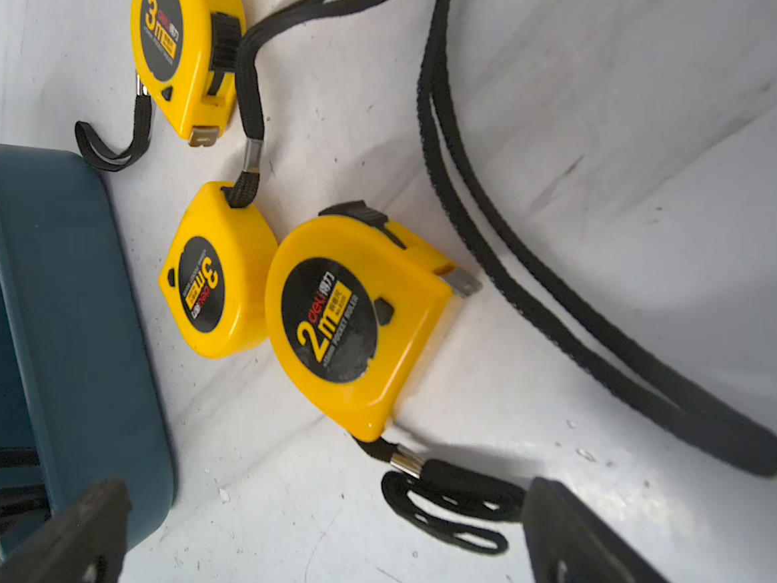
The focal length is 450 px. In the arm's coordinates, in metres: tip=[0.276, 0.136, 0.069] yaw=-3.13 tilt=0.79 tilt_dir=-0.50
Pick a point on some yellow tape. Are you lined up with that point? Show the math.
Yellow tape: at (354, 320)
Spot straight below the gripper: (451, 410)
Gap right in the image ≈ -0.017 m
Gap up in the image ≈ 0.028 m
Image right, in the arm's axes = (cos(yaw), sin(yaw)) = (cos(-3.13), sin(-3.13)) = (-1.000, -0.012)
Image up, in the arm's axes = (-sin(yaw), cos(yaw)) = (0.012, -1.000)
Move = gap right * image right + gap up * image up = -0.017 * (-1.000, -0.012) + 0.028 * (0.012, -1.000) = (0.017, -0.028) m
New position = tip + move = (0.276, 0.136) + (0.017, -0.028) = (0.293, 0.108) m
Length of the move = sqrt(0.017^2 + (-0.028)^2) = 0.033 m
Lined up (within 0.02 m)? 0.033 >= 0.02, so no
